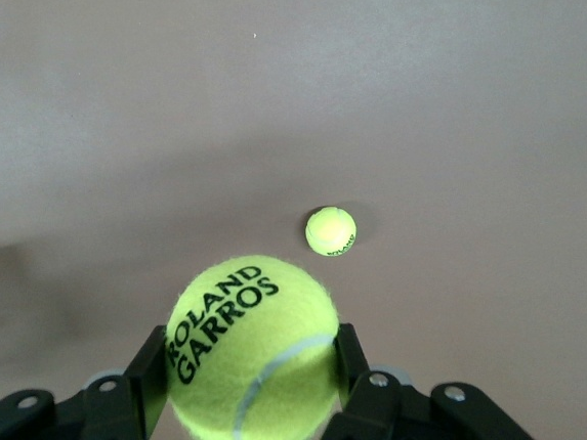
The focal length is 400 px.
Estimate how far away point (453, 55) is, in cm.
51.1
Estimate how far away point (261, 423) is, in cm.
11.3
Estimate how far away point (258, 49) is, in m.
0.52
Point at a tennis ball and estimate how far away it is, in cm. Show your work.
Position in the image: (253, 324)
Endpoints: (167, 347), (334, 347)
Size in the image = 334 - 167 = 167 px
True size: about 5.5 cm
Depth = focal length * true size / size in the image = 400 * 5.5 / 167 = 13.2 cm
